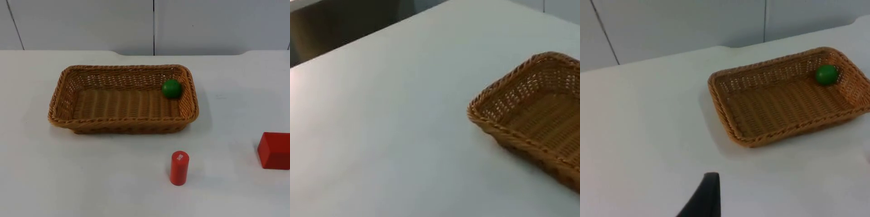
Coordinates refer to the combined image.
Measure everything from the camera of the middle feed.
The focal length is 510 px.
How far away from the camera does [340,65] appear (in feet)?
3.197

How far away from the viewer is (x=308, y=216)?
0.651 metres

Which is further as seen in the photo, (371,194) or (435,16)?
(435,16)

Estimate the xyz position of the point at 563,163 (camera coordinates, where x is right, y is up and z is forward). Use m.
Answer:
(0.149, -0.064, 0.583)

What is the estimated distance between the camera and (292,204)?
0.673m

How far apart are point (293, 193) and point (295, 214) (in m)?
0.039

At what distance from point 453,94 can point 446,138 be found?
119 millimetres

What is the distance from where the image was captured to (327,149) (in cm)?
76.2

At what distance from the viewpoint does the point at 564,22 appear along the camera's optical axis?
3.303ft

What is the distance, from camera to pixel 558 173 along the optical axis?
2.008 feet

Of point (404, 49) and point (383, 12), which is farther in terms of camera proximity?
point (383, 12)

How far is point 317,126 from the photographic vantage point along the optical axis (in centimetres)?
81.4

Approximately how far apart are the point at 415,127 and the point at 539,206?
0.819ft

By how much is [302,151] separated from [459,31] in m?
0.420

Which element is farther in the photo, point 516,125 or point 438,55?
point 438,55

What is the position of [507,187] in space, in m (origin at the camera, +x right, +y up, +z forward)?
(0.093, -0.101, 0.641)

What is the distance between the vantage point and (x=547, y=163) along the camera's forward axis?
59.8 centimetres
